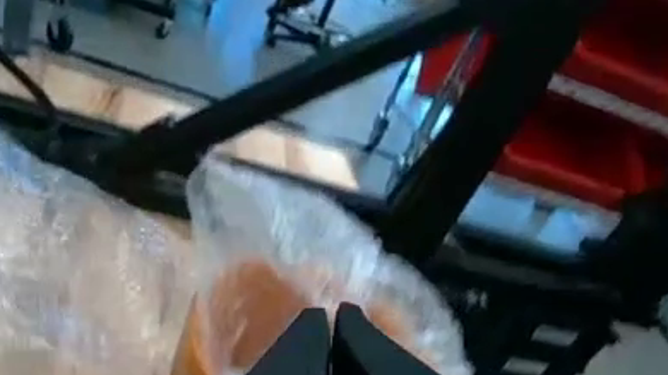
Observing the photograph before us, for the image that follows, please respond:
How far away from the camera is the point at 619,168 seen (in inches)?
82.81

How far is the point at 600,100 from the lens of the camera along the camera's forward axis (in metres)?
1.837

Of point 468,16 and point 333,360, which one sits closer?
point 333,360

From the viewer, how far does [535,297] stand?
1.663 feet

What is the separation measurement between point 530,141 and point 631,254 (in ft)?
5.112

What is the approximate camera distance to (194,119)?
1.173 ft

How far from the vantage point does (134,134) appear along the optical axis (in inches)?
14.11

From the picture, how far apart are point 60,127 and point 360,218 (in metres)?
0.231

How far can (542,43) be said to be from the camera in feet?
1.154

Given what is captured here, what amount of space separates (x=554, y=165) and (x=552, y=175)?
46 mm

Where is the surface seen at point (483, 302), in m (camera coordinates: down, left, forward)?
(0.102, -0.131, 0.494)

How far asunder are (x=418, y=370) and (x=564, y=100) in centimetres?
209.4

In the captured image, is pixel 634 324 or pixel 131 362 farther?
pixel 634 324

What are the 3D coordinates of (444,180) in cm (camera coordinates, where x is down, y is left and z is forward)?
(-0.4, -7.7, 40.3)

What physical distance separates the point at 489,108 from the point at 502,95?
1.2 centimetres

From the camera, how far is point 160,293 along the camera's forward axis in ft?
0.985

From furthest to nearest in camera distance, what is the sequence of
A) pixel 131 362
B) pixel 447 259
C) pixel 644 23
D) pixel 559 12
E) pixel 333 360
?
1. pixel 644 23
2. pixel 447 259
3. pixel 559 12
4. pixel 131 362
5. pixel 333 360

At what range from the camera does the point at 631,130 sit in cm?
214.1

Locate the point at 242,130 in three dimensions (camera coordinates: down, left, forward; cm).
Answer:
(-3.6, 6.1, 36.5)

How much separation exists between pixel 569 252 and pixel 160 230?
43.2cm

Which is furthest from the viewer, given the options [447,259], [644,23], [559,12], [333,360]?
[644,23]

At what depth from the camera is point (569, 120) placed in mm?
2102

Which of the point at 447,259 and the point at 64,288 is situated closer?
the point at 64,288
